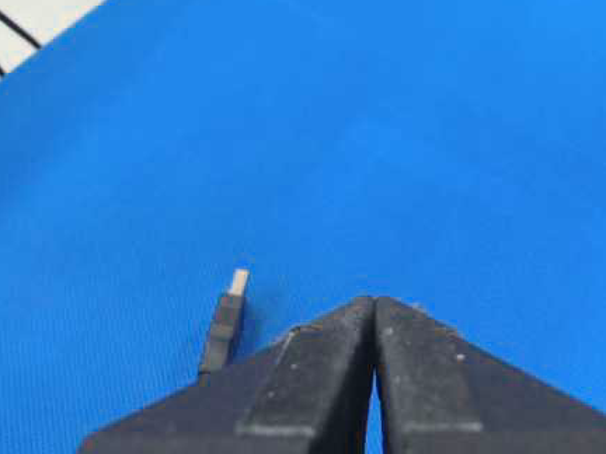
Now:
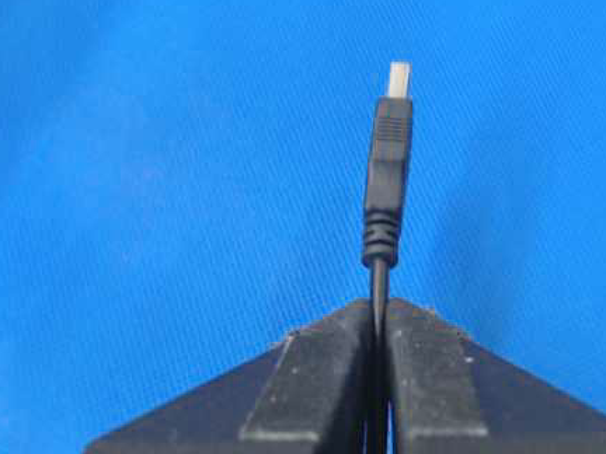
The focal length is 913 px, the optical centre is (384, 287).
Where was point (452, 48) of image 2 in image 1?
[328, 242]
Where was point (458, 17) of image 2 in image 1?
[336, 221]
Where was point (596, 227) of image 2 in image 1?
hidden
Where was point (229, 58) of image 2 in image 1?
[153, 218]
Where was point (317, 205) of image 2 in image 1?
[200, 338]
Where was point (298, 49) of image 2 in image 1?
[208, 222]
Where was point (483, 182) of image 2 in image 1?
hidden
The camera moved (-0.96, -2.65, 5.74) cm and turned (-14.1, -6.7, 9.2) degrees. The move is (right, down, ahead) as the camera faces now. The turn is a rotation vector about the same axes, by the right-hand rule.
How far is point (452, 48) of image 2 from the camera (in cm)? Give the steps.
In image 1: (328, 242)
Lens distortion: small
Without the rotation = (328, 242) rotated by (14.1, 6.7, -9.2) degrees = (409, 11)
Parallax in x = 409 - 452 = -43 px
Pixels from centre = 409 - 384 = 25 px
Depth = (focal length × move right - pixels from centre × move ahead) / parallax = (913 × (-0.96) - 25 × 5.74) / (-43) = (-876.48 - 143.5) / (-43) = -1019.98 / (-43) = 23.7 cm
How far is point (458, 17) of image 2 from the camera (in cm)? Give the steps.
In image 1: (336, 221)
Lens distortion: small
Without the rotation = (336, 221) rotated by (14.1, 6.7, -9.2) degrees = (414, -13)
Parallax in x = 414 - 458 = -44 px
Pixels from centre = 414 - 384 = 30 px
Depth = (focal length × move right - pixels from centre × move ahead) / parallax = (913 × (-0.96) - 30 × 5.74) / (-44) = (-876.48 - 172.2) / (-44) = -1048.68 / (-44) = 23.8 cm
